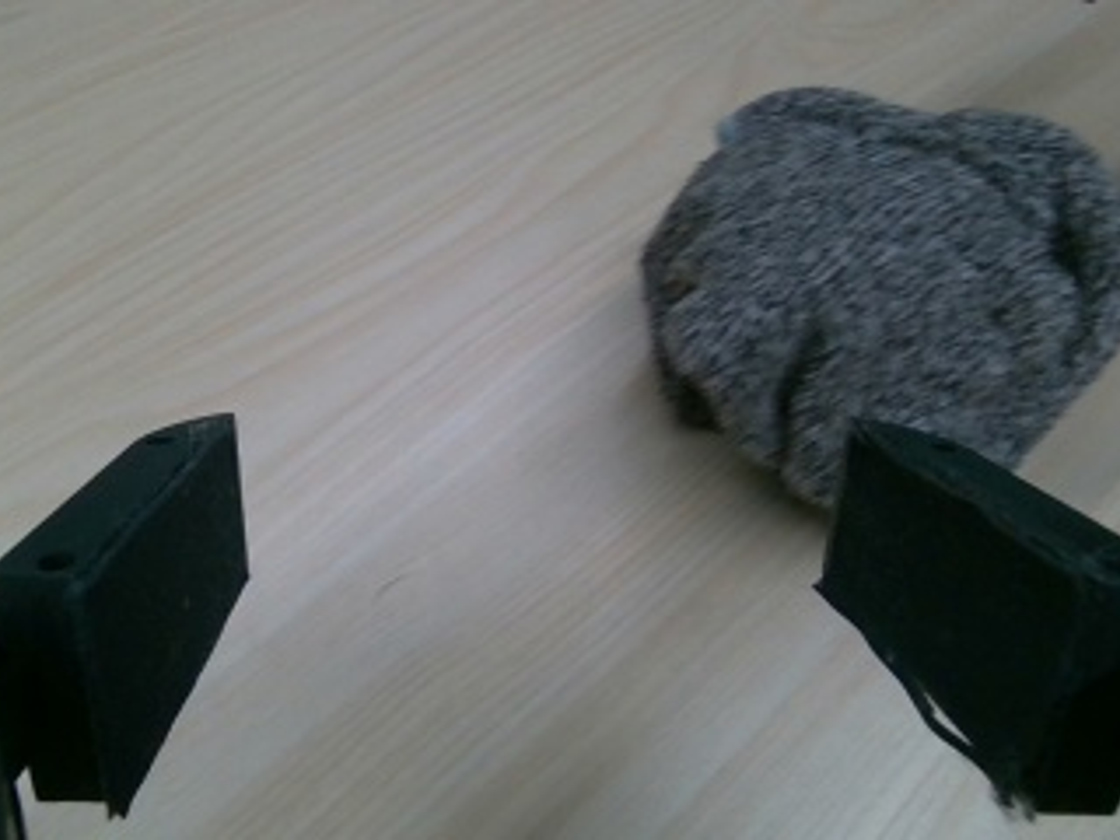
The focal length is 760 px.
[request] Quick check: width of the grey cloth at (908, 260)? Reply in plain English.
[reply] To grasp the grey cloth at (908, 260), the gripper must open about 88 mm.
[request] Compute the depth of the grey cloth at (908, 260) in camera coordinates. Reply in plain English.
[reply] In camera coordinates, the grey cloth at (908, 260) has a depth of 151 mm.
